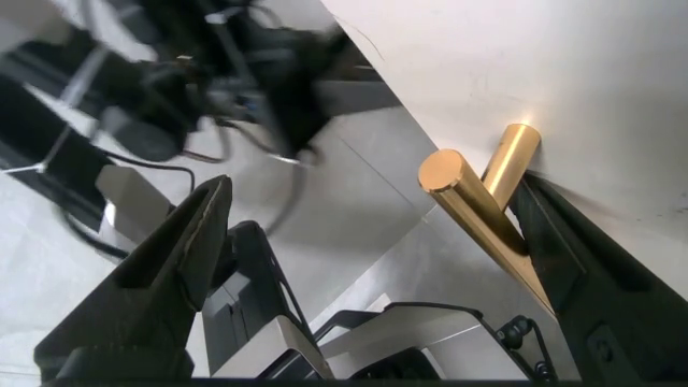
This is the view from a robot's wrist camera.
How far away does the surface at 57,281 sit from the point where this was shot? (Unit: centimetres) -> Roughly 68.2 centimeters
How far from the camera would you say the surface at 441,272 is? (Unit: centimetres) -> Roughly 86.5 centimeters
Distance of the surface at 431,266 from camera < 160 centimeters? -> Yes
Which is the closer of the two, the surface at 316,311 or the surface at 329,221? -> The surface at 329,221
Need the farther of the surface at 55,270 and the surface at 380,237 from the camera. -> The surface at 380,237
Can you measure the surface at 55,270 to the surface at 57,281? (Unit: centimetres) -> Roughly 2.7 centimeters
